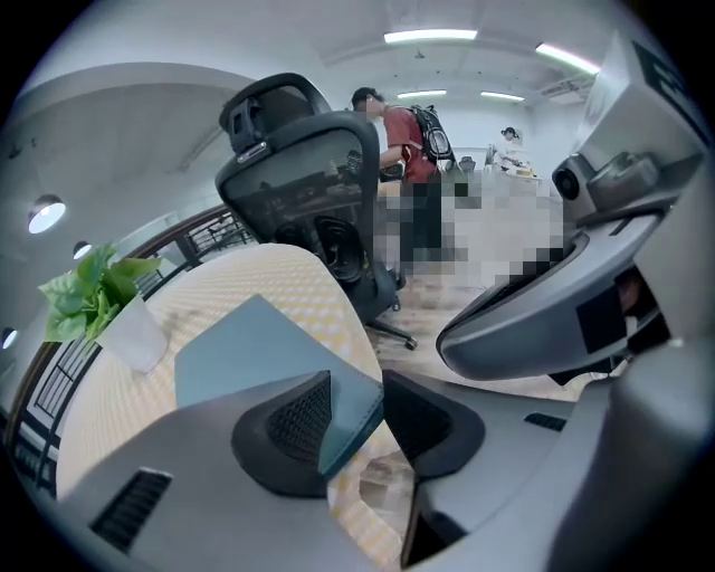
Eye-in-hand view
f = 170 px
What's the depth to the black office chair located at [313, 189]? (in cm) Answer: 38.5 centimeters.
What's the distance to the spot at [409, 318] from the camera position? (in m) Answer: 1.133 meters.
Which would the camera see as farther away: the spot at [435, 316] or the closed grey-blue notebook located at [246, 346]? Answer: The spot at [435, 316].
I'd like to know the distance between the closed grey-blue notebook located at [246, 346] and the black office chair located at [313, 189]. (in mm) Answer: 389 millimeters.
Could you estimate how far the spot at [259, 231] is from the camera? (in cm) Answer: 53.0 centimeters.
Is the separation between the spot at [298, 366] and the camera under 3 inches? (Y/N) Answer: N.
